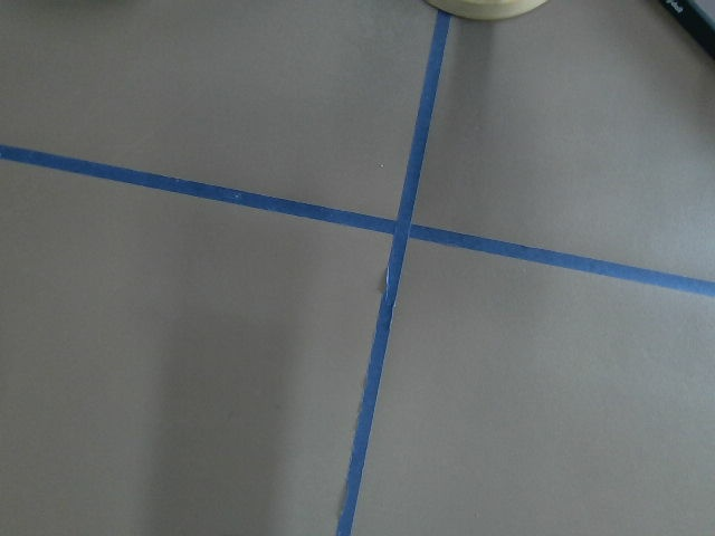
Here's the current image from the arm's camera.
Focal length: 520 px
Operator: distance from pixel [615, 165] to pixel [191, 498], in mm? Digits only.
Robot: 378
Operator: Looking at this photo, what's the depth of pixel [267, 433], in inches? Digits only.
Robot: 14.1
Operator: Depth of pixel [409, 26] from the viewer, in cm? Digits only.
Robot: 36.8
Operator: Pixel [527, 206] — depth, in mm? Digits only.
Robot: 367
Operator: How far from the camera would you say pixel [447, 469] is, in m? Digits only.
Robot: 0.361
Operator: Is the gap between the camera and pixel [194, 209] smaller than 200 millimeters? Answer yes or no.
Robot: no
